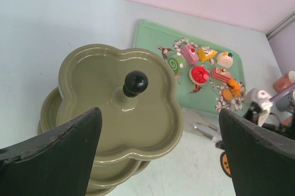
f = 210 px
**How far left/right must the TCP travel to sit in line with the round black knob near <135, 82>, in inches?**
left by 1.1

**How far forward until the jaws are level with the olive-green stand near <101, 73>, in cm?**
13.5

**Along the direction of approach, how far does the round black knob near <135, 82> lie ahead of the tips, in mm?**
84

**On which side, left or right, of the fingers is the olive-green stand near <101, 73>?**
left

